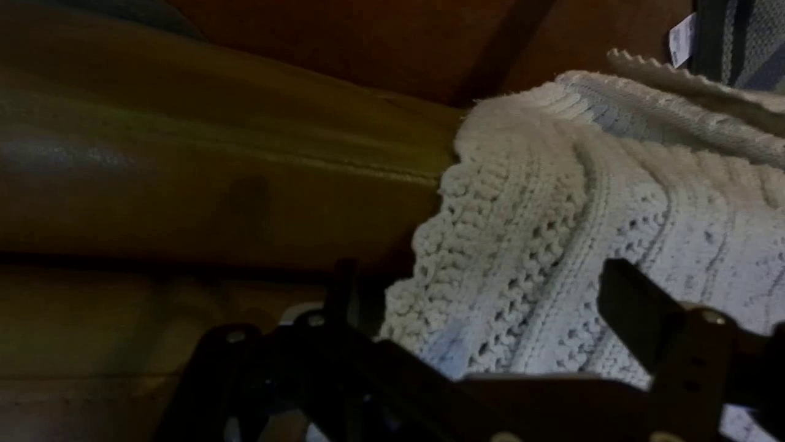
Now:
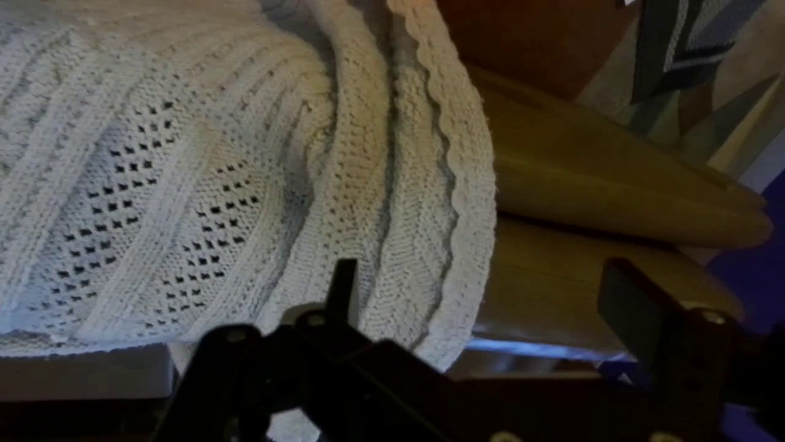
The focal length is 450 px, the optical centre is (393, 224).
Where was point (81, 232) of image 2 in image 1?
hidden
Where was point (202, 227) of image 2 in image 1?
hidden
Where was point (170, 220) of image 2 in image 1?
hidden
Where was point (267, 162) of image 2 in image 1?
hidden
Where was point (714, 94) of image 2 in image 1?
hidden
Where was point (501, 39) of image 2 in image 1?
hidden
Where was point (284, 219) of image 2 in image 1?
hidden
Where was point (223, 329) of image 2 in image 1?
on the gripper
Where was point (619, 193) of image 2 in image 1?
out of view
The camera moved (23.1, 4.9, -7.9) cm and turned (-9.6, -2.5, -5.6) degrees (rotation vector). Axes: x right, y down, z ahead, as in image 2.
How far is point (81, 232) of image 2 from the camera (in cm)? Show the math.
Match in image 1: hidden, so can't triangulate
Depth ≈ 29.0 cm
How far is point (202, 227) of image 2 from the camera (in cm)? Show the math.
Match in image 1: hidden, so can't triangulate
Depth ≈ 30.5 cm
